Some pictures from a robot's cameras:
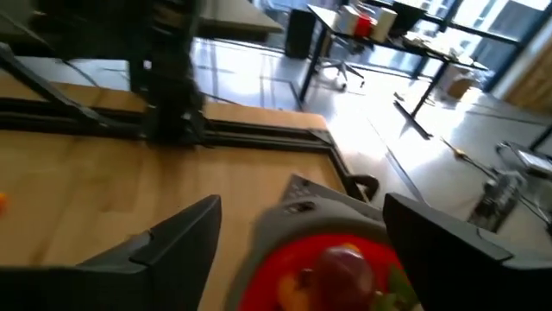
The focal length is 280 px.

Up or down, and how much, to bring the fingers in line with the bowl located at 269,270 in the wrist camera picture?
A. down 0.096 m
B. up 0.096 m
A. down 0.096 m

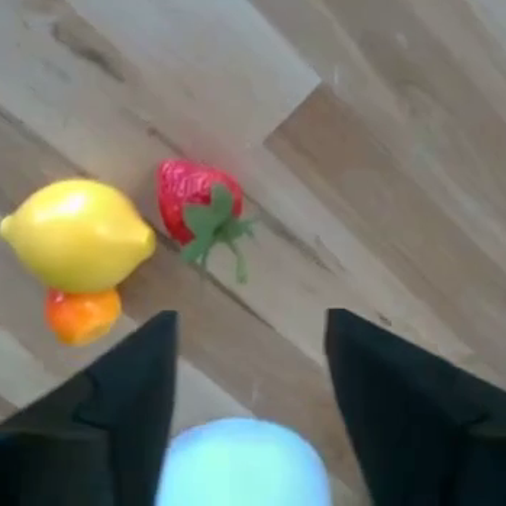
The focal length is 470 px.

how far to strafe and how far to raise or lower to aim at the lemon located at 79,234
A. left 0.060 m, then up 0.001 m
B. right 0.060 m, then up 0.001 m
A. left 0.060 m, then up 0.001 m

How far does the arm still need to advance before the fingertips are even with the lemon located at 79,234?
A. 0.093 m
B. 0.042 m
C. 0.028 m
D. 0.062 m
D. 0.062 m

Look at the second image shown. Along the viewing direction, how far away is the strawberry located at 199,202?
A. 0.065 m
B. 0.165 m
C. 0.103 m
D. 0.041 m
B. 0.165 m

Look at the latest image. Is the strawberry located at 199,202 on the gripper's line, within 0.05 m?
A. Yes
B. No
A. Yes

